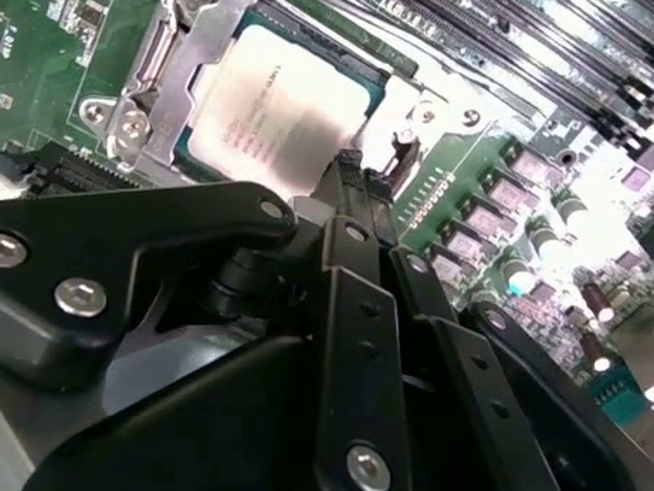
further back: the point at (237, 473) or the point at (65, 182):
the point at (65, 182)
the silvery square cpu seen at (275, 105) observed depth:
15 cm
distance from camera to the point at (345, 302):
9 cm
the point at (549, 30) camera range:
15 cm
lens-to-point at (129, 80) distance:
15 cm
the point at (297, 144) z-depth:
16 cm
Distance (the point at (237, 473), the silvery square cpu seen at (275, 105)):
11 cm
